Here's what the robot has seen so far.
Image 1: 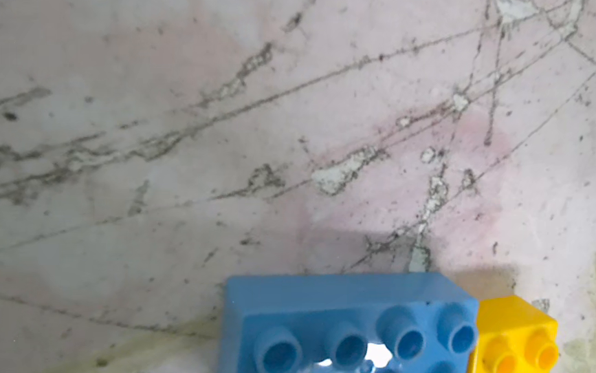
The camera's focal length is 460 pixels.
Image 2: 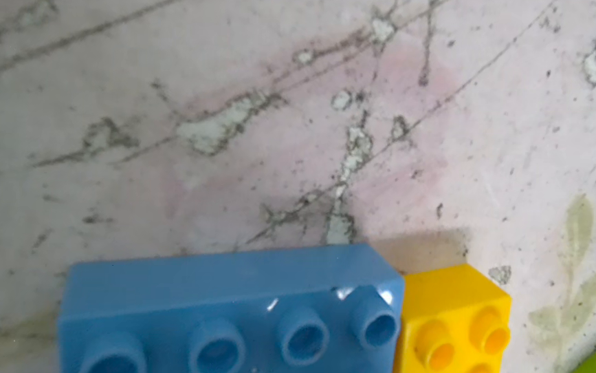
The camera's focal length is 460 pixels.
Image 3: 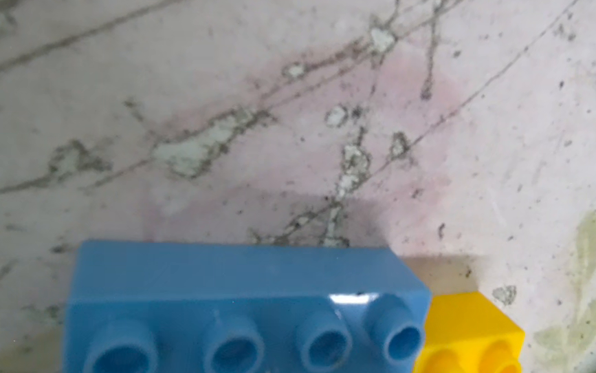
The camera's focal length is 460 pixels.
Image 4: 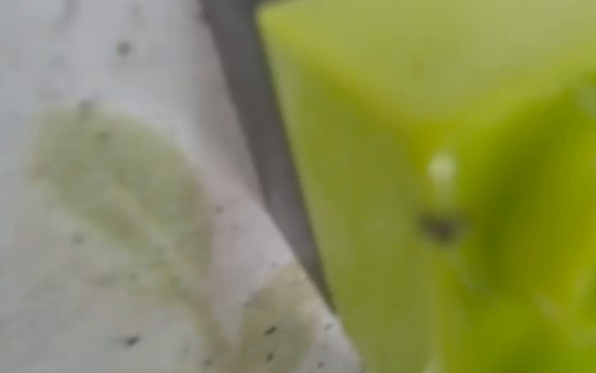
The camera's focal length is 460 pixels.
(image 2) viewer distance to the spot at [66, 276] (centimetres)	9.7
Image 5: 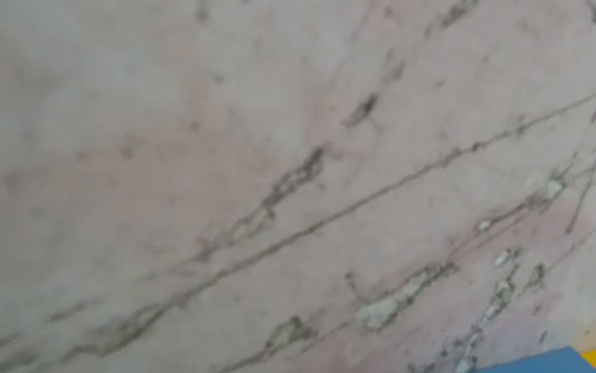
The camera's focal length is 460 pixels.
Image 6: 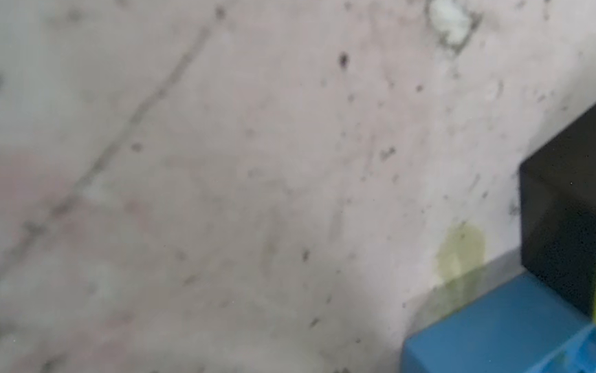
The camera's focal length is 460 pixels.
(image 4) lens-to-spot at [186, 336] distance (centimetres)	6.6
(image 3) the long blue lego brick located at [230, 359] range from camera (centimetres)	7.9
